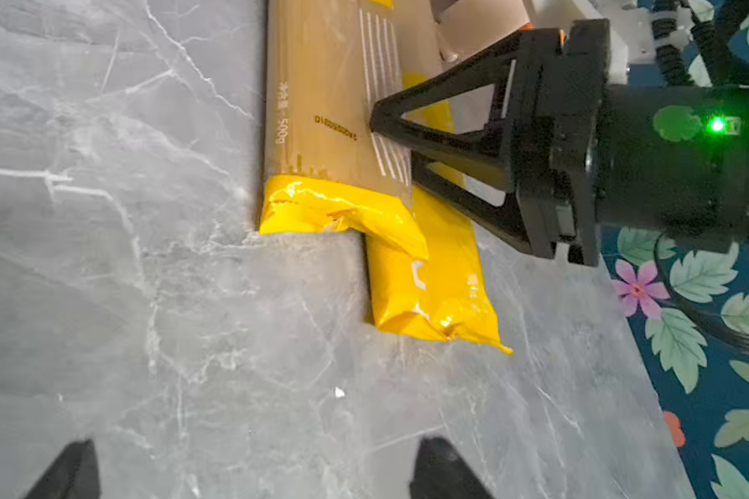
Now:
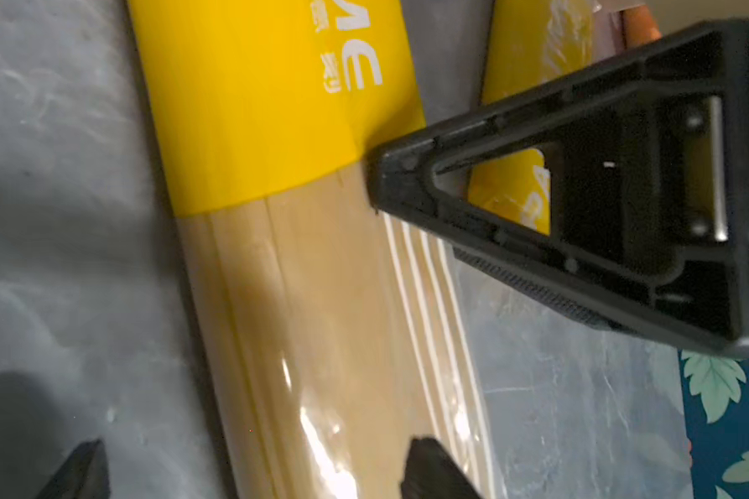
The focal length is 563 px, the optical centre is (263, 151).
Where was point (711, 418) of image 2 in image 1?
[688, 388]
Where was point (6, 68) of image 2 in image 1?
out of view
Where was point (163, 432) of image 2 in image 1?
out of view
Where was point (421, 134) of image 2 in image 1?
moved
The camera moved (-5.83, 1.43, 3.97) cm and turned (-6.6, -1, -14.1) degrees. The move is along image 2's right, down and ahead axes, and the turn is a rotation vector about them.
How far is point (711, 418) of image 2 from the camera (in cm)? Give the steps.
In image 1: (688, 388)
Lens distortion: small, but non-square pixels can throw off triangulation
Depth ≈ 55.2 cm
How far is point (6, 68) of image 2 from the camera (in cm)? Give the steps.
In image 1: out of view, so can't triangulate
Depth ≈ 10.3 cm
